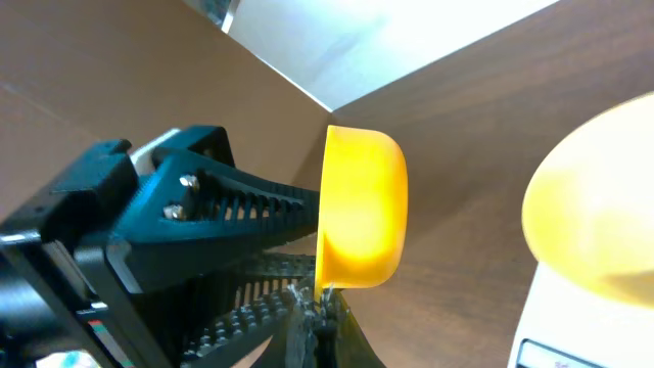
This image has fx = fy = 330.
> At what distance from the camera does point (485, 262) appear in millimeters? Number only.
306
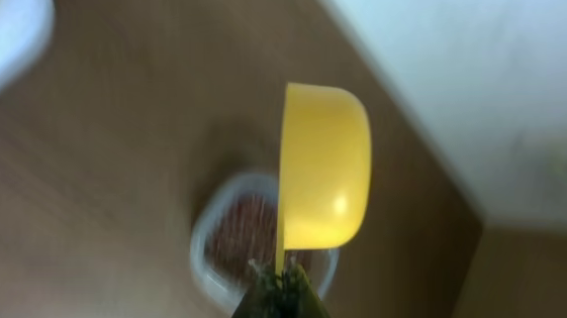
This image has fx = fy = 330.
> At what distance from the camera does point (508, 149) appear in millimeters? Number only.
516
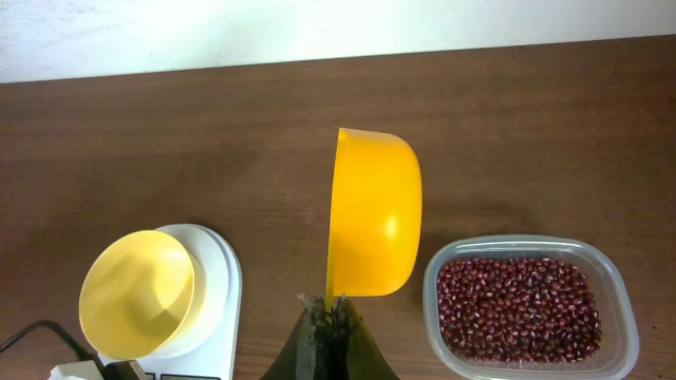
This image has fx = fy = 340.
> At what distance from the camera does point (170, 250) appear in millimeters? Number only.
369
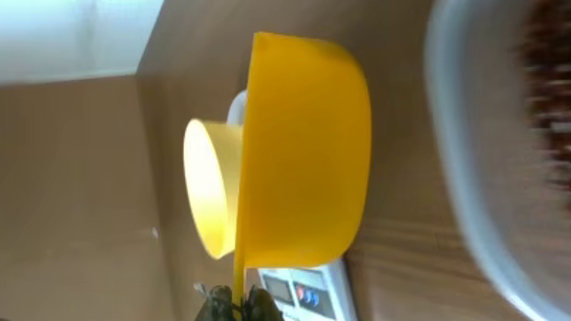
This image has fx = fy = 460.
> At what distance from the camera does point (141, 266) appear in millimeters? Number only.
1138
